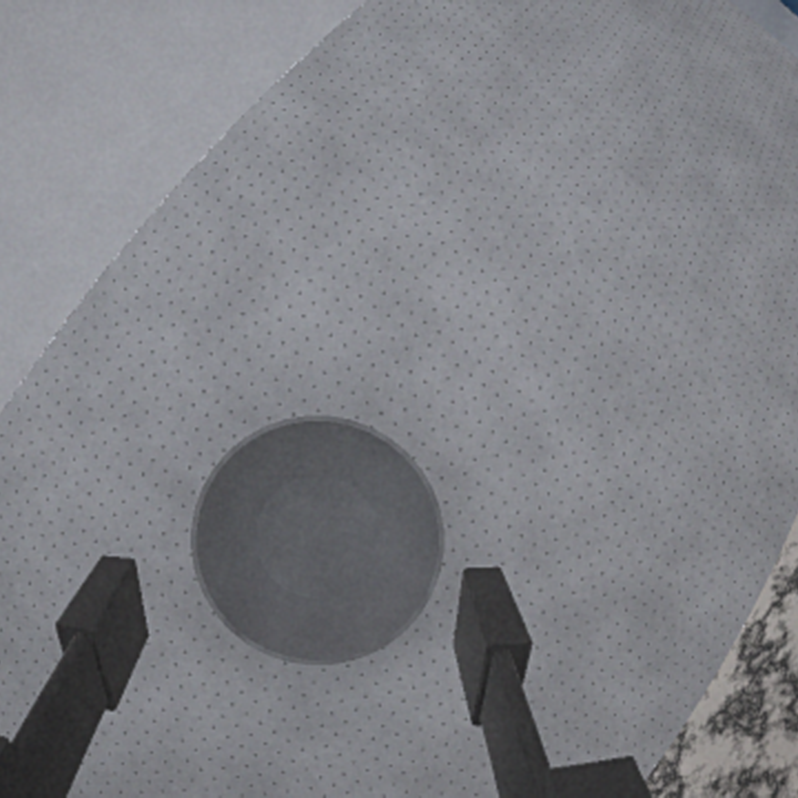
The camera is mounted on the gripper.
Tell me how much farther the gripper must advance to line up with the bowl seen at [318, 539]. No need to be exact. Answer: 189 mm.
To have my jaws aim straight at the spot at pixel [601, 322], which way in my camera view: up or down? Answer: Up.
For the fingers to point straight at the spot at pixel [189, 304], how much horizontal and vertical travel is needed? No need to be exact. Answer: Left by 86 mm, then up by 40 mm.
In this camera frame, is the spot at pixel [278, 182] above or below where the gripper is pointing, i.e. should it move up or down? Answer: Up.
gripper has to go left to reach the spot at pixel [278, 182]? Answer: Yes.
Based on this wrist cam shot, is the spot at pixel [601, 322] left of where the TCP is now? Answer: No.
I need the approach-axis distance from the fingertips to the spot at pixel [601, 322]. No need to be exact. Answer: 258 mm.
